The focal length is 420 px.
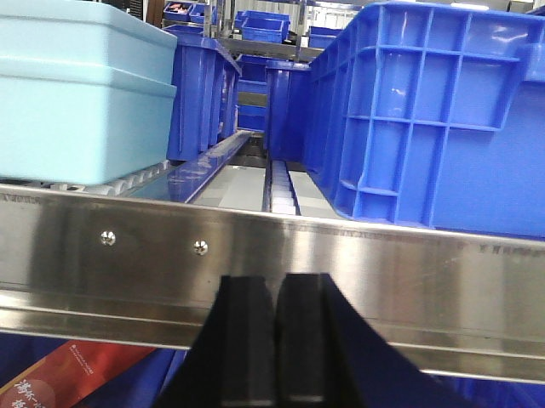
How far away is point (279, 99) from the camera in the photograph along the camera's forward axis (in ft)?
2.44

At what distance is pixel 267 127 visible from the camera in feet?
2.56

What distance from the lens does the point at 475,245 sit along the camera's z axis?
0.858 ft

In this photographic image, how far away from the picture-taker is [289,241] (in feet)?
0.85

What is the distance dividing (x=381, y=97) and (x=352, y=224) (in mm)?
114

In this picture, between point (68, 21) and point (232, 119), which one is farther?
point (232, 119)

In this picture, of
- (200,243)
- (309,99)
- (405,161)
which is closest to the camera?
(200,243)

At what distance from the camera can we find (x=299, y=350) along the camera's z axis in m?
0.09

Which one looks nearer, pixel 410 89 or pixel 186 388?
pixel 186 388

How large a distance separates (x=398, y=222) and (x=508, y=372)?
122 mm

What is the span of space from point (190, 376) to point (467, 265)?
9.14 inches

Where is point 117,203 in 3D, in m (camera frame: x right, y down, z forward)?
(-0.093, 0.008, 0.255)

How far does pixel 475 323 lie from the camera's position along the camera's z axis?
0.27 metres

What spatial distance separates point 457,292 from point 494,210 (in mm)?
103

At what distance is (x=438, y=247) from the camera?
0.26 metres

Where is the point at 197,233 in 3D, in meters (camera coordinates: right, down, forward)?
(-0.046, 0.026, 0.257)

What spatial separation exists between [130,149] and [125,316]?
216 millimetres

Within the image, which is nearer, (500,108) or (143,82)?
(500,108)

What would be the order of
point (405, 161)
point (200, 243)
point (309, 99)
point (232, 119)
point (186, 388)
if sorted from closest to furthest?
1. point (186, 388)
2. point (200, 243)
3. point (405, 161)
4. point (309, 99)
5. point (232, 119)

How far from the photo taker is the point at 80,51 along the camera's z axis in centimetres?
34.7

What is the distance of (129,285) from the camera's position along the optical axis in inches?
10.52

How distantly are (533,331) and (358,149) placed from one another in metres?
0.17

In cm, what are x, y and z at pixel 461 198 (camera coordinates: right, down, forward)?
(14.8, 0.6, 33.2)
